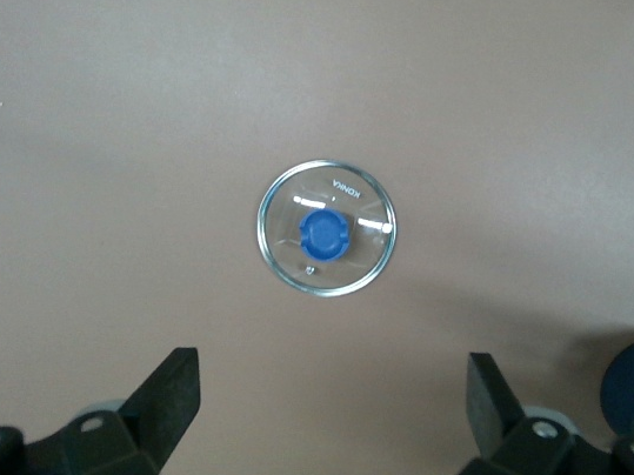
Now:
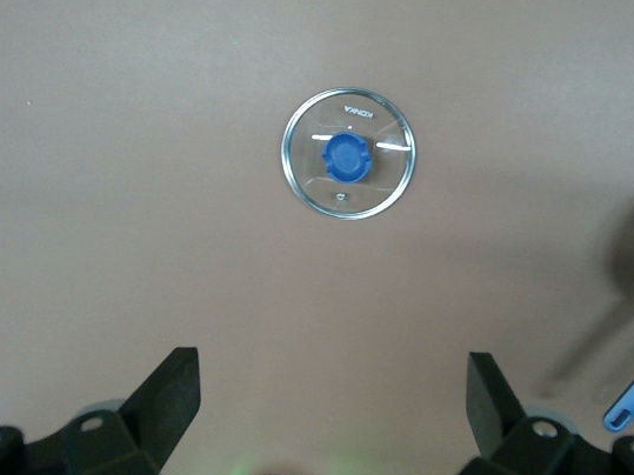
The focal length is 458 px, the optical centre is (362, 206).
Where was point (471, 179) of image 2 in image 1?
[446, 277]
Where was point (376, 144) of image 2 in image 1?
[358, 220]
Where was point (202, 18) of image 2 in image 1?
[208, 60]
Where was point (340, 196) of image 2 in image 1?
[309, 270]
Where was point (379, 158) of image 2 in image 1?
[357, 236]
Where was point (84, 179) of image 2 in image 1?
[41, 194]
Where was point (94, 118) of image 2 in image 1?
[69, 134]
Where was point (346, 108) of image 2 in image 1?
[334, 183]
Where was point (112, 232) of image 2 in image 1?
[58, 256]
